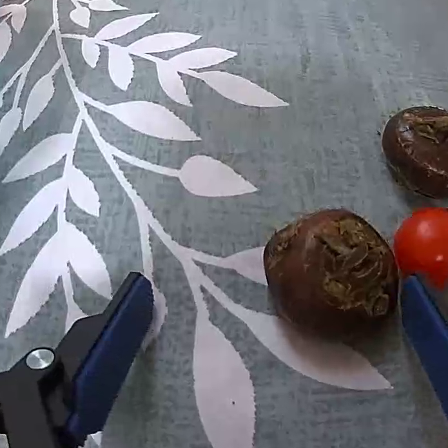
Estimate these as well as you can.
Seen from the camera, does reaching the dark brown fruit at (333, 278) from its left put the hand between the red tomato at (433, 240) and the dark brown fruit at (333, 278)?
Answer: No.
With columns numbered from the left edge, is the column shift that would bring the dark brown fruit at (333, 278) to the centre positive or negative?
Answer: Negative.
